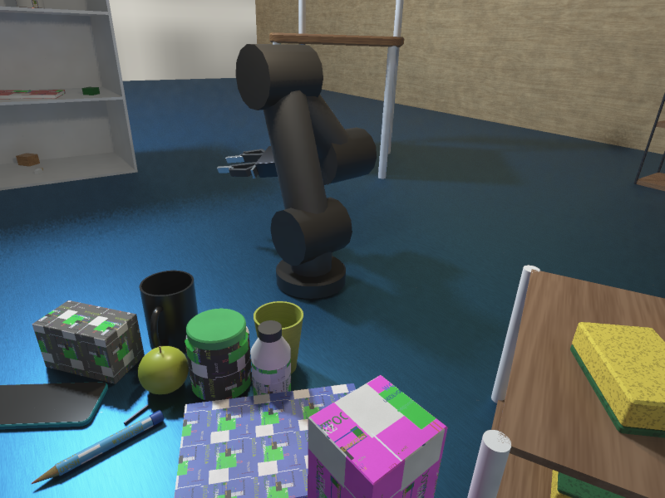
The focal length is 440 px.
(1) How far off is the bottle seen at 270,360 from the box seen at 90,340, in cm?
Solution: About 25.9 centimeters apart.
(2) Is the mug seen at 168,307 out past 89 centimeters from the camera?
Solution: No.
(3) What's the range from the camera to the jar seen at 219,354, in cm?
Solution: Approximately 56.7 centimeters.
